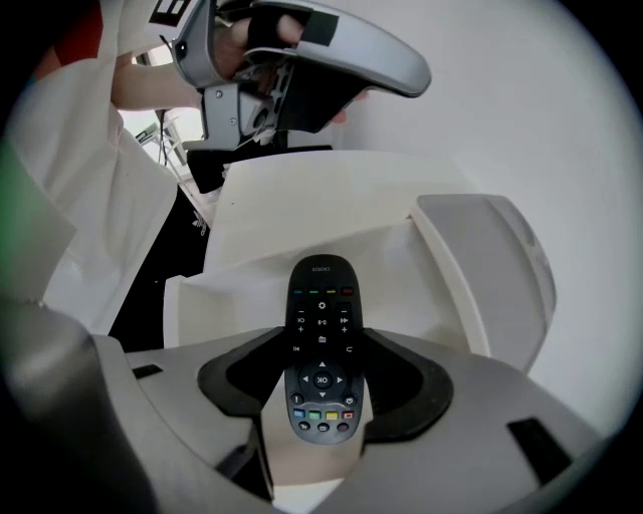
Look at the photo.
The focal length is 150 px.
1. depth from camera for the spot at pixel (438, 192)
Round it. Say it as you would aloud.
Twenty-six centimetres.
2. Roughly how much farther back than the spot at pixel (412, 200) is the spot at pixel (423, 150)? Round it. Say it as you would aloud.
Twenty-one centimetres.
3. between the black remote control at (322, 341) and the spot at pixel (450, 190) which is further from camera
The spot at pixel (450, 190).
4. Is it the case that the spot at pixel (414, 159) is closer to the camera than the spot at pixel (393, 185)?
No.
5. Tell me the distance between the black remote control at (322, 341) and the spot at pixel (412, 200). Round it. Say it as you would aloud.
Twenty-seven centimetres.
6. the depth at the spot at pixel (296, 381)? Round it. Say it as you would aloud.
Eight centimetres.
